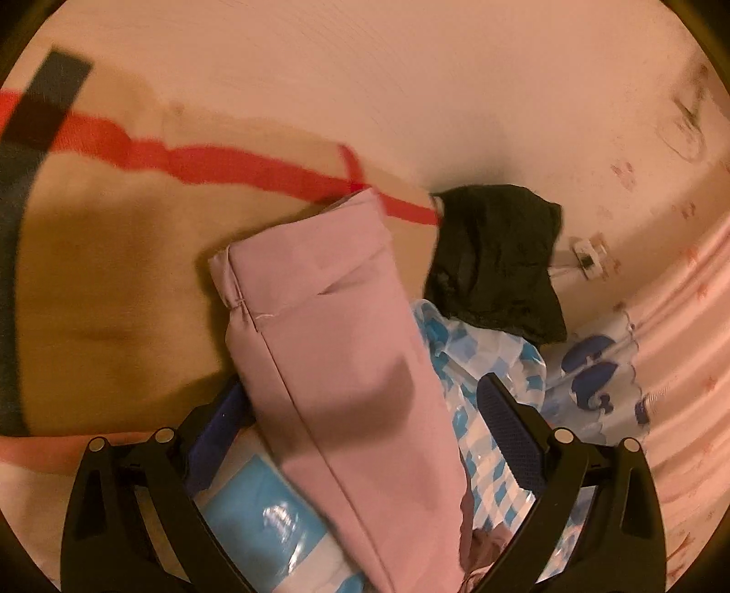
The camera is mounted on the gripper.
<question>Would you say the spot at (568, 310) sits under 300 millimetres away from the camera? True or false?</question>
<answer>False</answer>
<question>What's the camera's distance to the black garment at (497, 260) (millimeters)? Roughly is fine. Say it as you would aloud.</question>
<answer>Three hundred ninety-eight millimetres</answer>
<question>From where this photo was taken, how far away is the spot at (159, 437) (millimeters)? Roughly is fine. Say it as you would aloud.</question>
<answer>Sixty-two millimetres</answer>
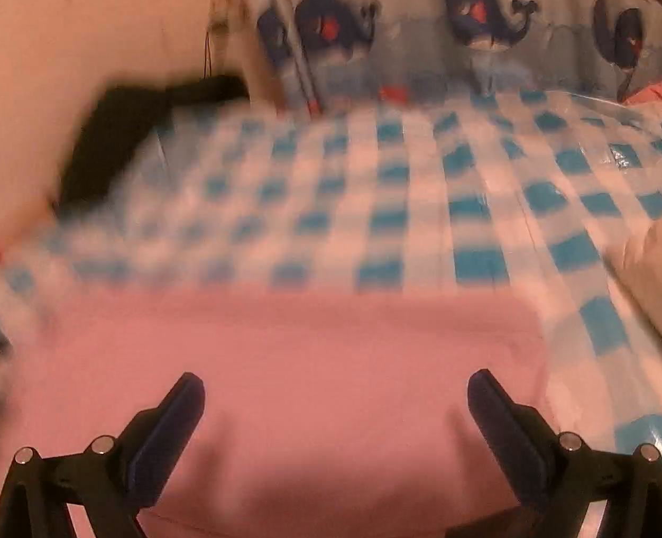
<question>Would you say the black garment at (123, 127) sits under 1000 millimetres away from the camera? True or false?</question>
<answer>True</answer>
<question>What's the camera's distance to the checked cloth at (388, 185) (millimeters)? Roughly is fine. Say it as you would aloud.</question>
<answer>Four hundred ninety-two millimetres</answer>
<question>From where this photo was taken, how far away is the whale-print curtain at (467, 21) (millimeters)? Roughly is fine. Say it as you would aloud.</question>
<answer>Five hundred seventy-three millimetres</answer>
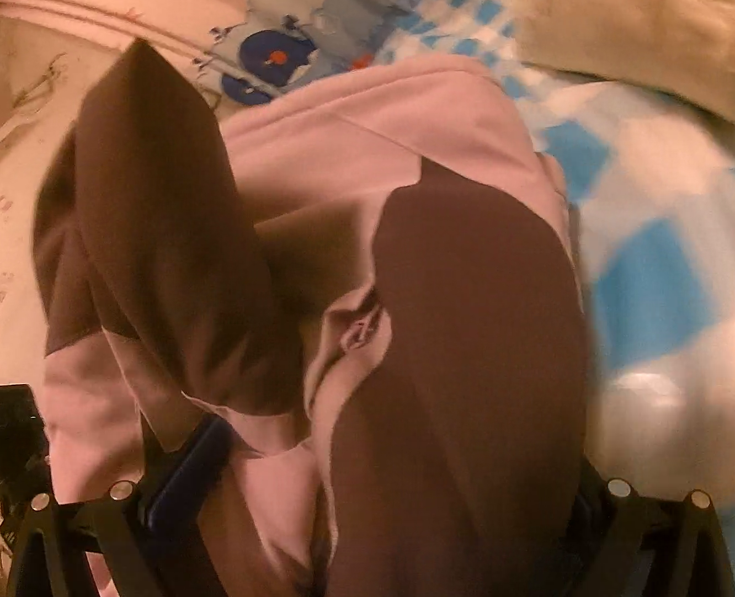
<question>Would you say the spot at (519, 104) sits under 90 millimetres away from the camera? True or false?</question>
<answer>False</answer>
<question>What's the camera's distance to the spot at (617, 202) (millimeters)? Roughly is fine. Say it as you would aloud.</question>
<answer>One hundred twenty-five millimetres</answer>
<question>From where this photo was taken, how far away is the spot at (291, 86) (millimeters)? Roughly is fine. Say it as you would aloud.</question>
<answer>Nine hundred twenty-one millimetres</answer>
